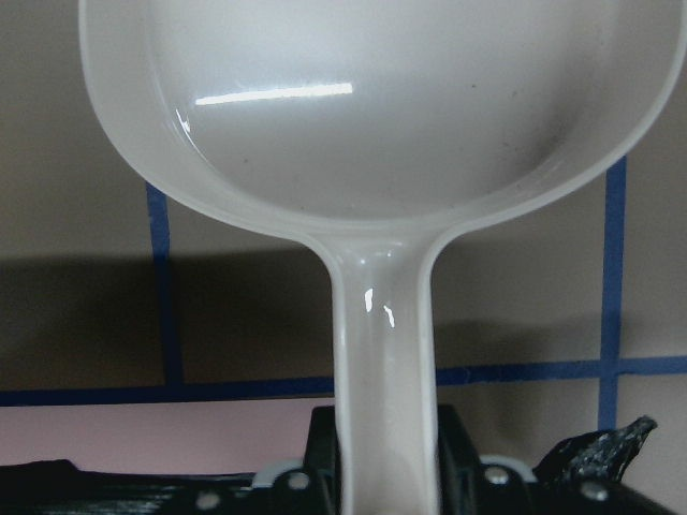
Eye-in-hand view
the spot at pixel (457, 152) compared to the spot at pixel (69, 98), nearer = The spot at pixel (457, 152)
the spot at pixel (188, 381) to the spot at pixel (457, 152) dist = 19 centimetres
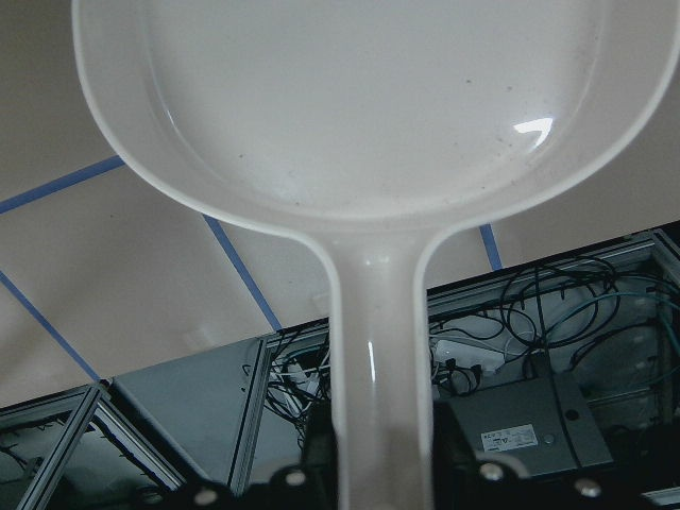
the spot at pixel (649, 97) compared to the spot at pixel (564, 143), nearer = The spot at pixel (649, 97)
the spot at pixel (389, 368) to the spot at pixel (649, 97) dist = 13 centimetres
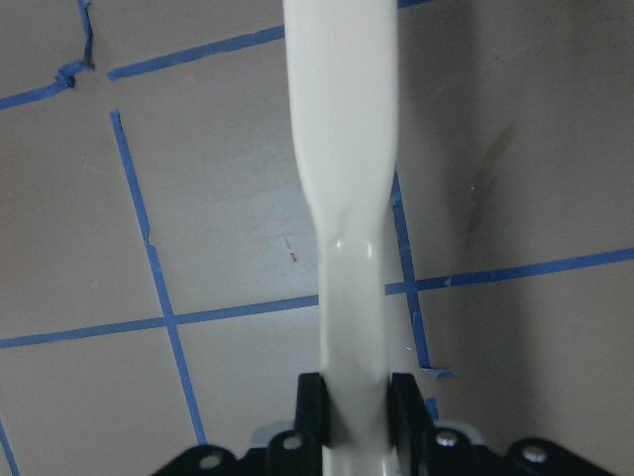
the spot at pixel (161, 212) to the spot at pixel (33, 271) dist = 16 centimetres
